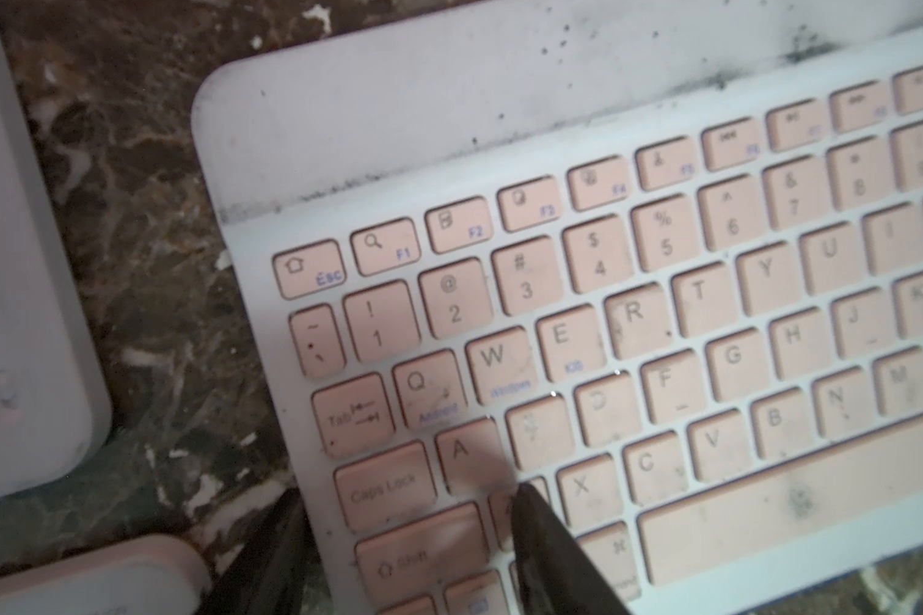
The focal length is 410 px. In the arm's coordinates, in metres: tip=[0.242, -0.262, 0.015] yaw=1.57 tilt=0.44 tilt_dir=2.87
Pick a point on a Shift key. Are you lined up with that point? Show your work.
Shift key: at (435, 551)
Spot straight below the gripper: (408, 508)
Offset right in the image ~ 0.005 m
Offset up in the image ~ -0.006 m
Image right, in the arm's axes = (cos(yaw), sin(yaw)) = (cos(1.57), sin(1.57)) = (0.001, 1.000)
Image up, in the arm's axes = (-sin(yaw), cos(yaw)) = (-1.000, 0.001)
Move = offset right * image right + offset up * image up = 0.005 * (0.001, 1.000) + (-0.006) * (-1.000, 0.001) = (0.006, 0.005) m
Target = tip + move = (0.242, -0.262) + (0.006, 0.005) = (0.248, -0.257) m
Length of the move = sqrt(0.006**2 + 0.005**2) = 0.008 m
Lined up (within 0.02 m)? 0.008 < 0.02, so yes
